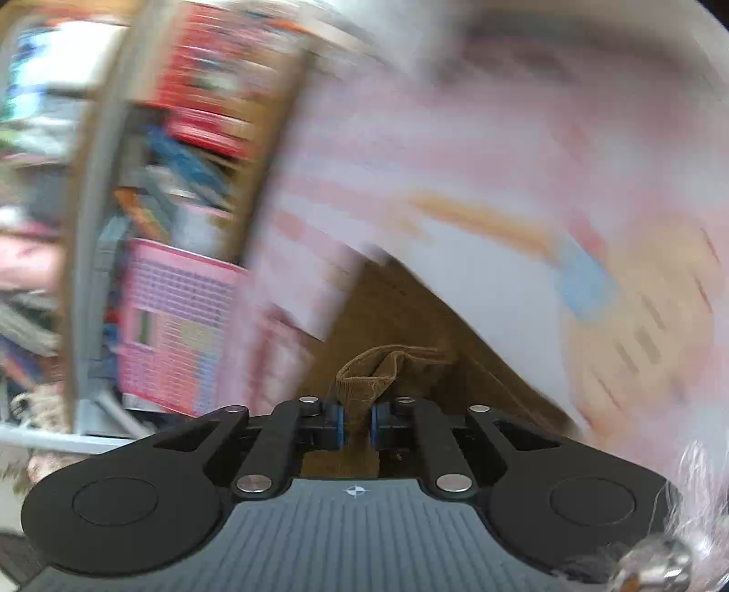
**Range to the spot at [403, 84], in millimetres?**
~267 mm

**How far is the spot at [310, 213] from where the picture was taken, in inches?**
~15.2 in

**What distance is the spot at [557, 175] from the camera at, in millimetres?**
~150 mm

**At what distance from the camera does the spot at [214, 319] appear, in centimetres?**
~54.8 cm

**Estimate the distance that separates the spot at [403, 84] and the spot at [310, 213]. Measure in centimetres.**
~18.2 cm

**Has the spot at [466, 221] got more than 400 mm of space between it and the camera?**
No

